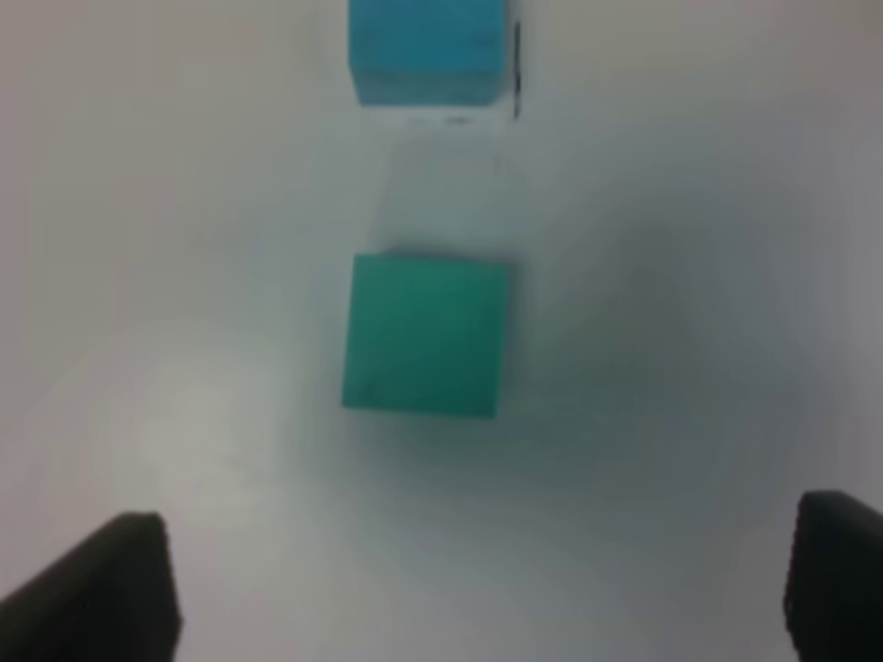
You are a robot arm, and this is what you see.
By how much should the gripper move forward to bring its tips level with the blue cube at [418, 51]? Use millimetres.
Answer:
137 millimetres
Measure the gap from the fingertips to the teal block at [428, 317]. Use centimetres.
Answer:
10.7 centimetres
